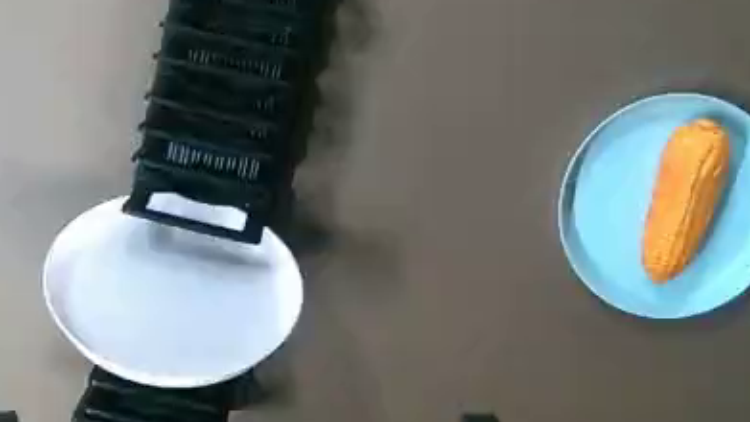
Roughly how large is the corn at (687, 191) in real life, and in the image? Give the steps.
Actual size: about 13.2 cm
Opposite edges: (665, 281), (706, 119)
Size in the image = sqrt((706 - 665)^2 + (281 - 119)^2) = 167 px
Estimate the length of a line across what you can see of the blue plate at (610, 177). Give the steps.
Actual size: about 18.5 cm
Opposite edges: (674, 94), (674, 317)
Size in the image = 317 - 94 = 223 px
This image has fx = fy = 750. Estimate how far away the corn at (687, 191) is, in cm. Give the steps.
Distance from the camera = focal length * actual size / size in the image = 750 * 13.2 / 167 = 59.3 cm
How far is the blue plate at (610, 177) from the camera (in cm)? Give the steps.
Distance from the camera = focal length * actual size / size in the image = 750 * 18.5 / 223 = 62.2 cm
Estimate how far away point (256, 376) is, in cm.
64.2
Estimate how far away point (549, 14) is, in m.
0.591
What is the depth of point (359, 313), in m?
0.632
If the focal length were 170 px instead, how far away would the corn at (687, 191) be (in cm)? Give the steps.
Distance from the camera = focal length * actual size / size in the image = 170 * 13.2 / 167 = 13.4 cm
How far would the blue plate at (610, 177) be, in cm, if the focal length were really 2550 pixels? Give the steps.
Distance from the camera = focal length * actual size / size in the image = 2550 * 18.5 / 223 = 211.5 cm
